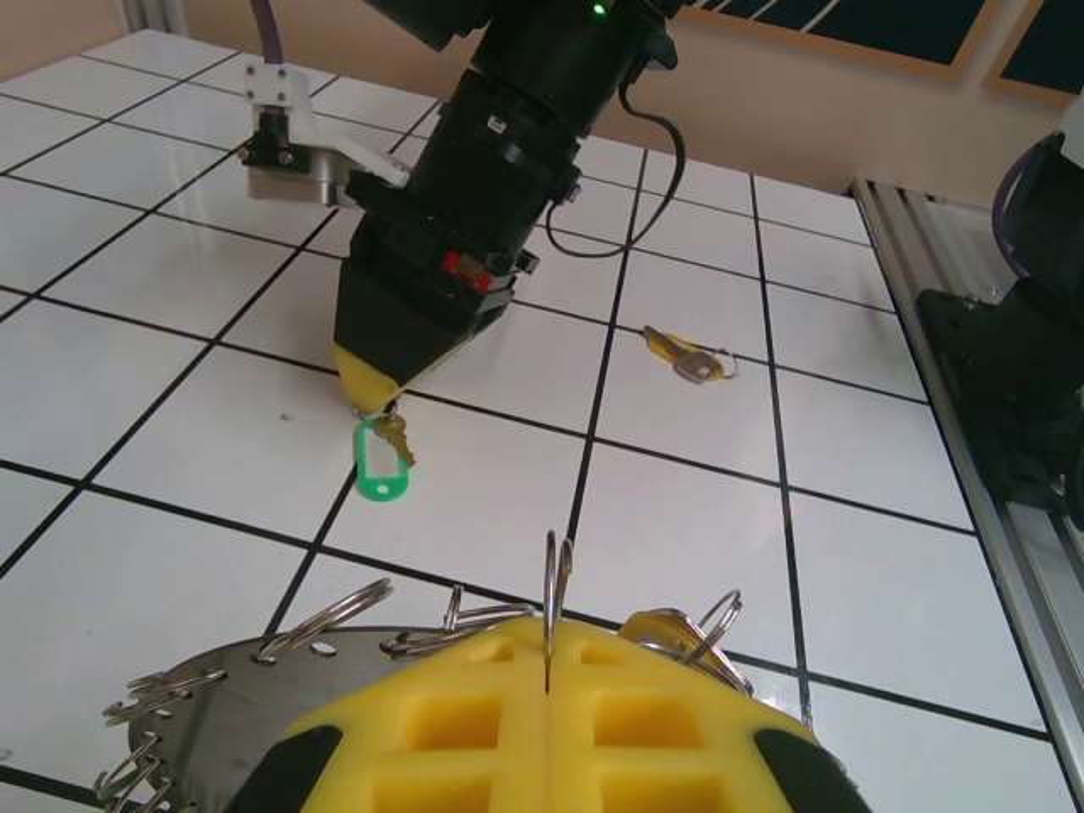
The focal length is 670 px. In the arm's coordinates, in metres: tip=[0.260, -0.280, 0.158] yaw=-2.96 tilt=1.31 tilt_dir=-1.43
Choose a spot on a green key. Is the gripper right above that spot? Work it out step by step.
Green key: pixel (387, 470)
Going straight down, the gripper lands: below the picture
Gap right in the picture ≈ -0.050 m
Gap up in the picture ≈ 0.160 m
Picture right, in the arm's axes = (cos(yaw), sin(yaw)) = (cos(-2.96), sin(-2.96)) = (-0.984, -0.181)
Picture up, in the arm's axes = (-sin(yaw), cos(yaw)) = (0.181, -0.984)
Move = gap right × picture right + gap up × picture up = -0.050 × (-0.984, -0.181) + 0.160 × (0.181, -0.984) = (0.078, -0.148) m
Target = tip + move = (0.260, -0.280) + (0.078, -0.148) = (0.338, -0.428) m
Distance to move = √(0.078² + (-0.148)²) = 0.167 m
Lined up (within 0.02 m)? 0.167 ≥ 0.02, so no
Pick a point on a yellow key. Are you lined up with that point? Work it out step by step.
Yellow key: pixel (686, 356)
Going straight down, the gripper lands: below the picture
Gap right in the picture ≈ 0.107 m
Gap up in the picture ≈ 0.272 m
Picture right, in the arm's axes = (cos(yaw), sin(yaw)) = (cos(-2.96), sin(-2.96)) = (-0.984, -0.181)
Picture up, in the arm's axes = (-sin(yaw), cos(yaw)) = (0.181, -0.984)
Move = gap right × picture right + gap up × picture up = 0.107 × (-0.984, -0.181) + 0.272 × (0.181, -0.984) = (-0.056, -0.287) m
Target = tip + move = (0.260, -0.280) + (-0.056, -0.287) = (0.204, -0.567) m
Distance to move = √((-0.056)² + (-0.287)²) = 0.292 m
Lined up (within 0.02 m)? 0.292 ≥ 0.02, so no
